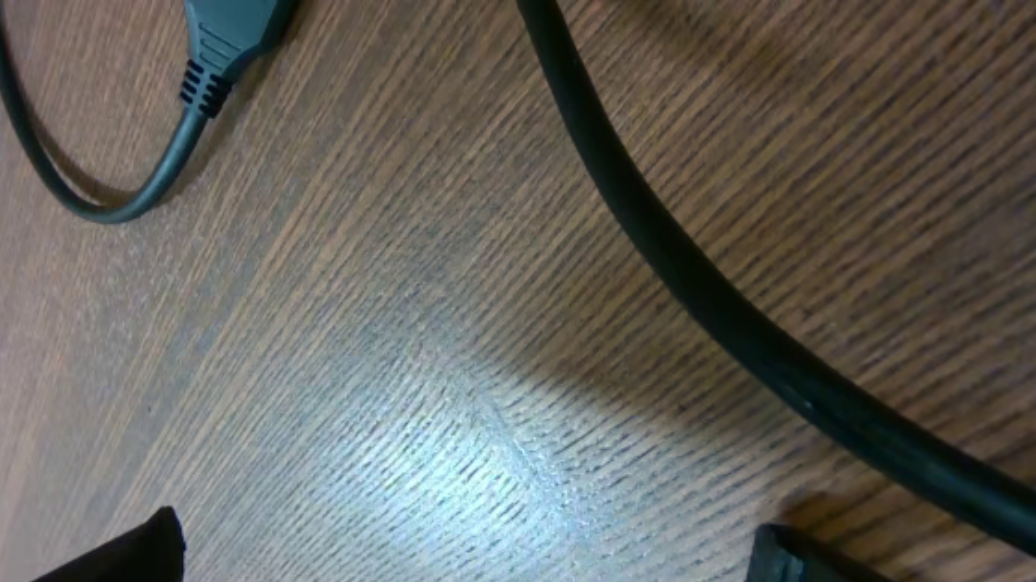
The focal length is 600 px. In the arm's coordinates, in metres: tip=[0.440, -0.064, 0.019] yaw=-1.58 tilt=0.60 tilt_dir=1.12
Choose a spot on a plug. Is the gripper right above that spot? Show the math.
Plug: at (217, 43)
Spot straight below the gripper: (552, 484)
Gap right in the picture ≈ -0.077 m
Gap up in the picture ≈ 0.090 m
Picture right, in the arm's axes = (cos(yaw), sin(yaw)) = (cos(-1.58), sin(-1.58)) = (-0.009, -1.000)
Picture up, in the arm's axes = (-sin(yaw), cos(yaw)) = (1.000, -0.009)
Move = gap right * picture right + gap up * picture up = -0.077 * (-0.009, -1.000) + 0.090 * (1.000, -0.009) = (0.091, 0.076) m
New position = tip + move = (0.440, -0.064) + (0.091, 0.076) = (0.531, 0.012) m
Distance to move = sqrt(0.091^2 + 0.076^2) = 0.119 m
Lined up (within 0.02 m)? 0.119 >= 0.02, so no
